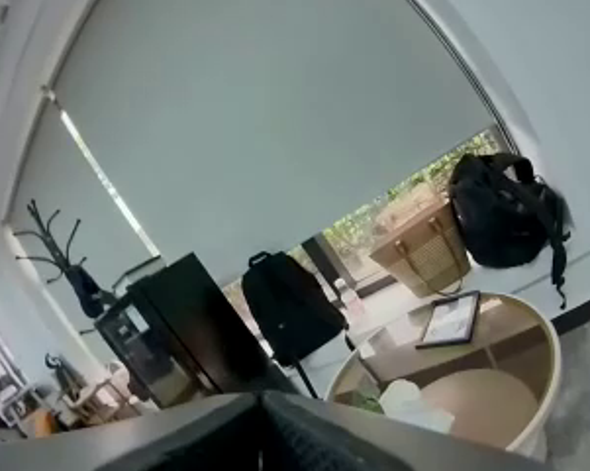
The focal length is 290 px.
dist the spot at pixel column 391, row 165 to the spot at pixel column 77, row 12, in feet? 6.7
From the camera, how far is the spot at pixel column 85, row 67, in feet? 4.9
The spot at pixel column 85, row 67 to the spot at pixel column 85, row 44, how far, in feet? 0.5
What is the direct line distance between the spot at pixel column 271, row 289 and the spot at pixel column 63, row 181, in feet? 6.0
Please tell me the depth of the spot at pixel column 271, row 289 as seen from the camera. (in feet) 4.5
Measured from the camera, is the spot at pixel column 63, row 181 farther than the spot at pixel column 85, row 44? Yep
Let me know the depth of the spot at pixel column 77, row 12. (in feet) 4.3
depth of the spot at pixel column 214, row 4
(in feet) 3.9
